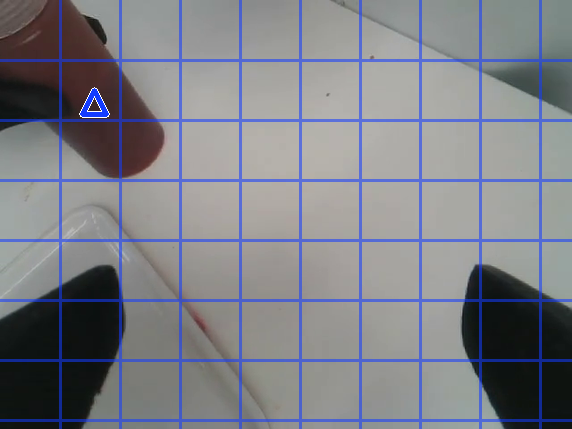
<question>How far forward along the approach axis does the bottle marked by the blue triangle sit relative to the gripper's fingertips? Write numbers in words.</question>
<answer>Twenty-two centimetres.</answer>
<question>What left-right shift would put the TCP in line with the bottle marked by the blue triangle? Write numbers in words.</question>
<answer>Left: fourteen centimetres.</answer>
